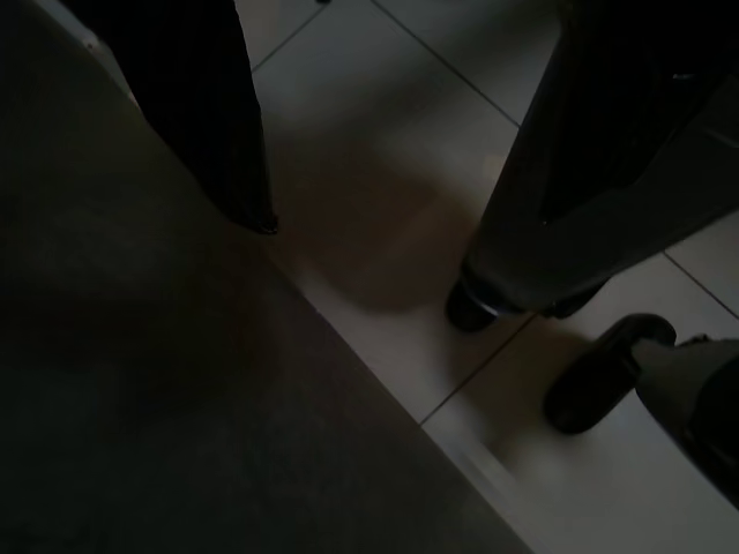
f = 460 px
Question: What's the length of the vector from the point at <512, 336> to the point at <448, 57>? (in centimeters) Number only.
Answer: 40.3

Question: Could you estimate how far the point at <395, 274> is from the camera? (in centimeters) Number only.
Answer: 61.0

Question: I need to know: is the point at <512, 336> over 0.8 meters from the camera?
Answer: No

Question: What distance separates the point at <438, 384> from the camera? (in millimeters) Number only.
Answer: 583

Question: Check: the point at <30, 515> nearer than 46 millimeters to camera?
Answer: No

